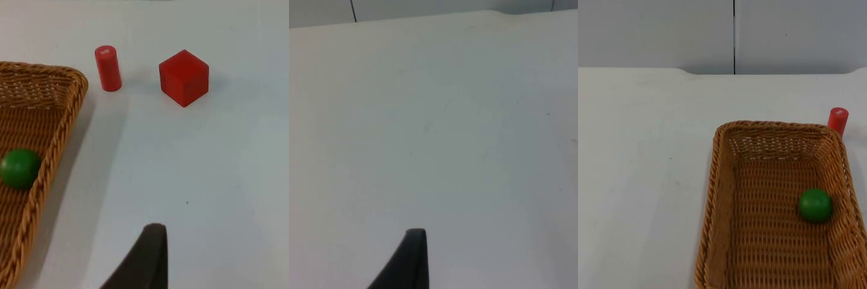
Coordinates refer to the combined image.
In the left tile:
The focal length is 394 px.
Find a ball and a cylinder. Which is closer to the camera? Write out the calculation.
Ball: pixel (20, 167), depth ≈ 42.6 cm
Cylinder: pixel (108, 68), depth ≈ 54.3 cm
Depths: 42.6 < 54.3
Closer: ball
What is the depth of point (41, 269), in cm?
40.0
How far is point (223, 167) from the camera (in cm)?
47.7
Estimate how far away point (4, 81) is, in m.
0.521
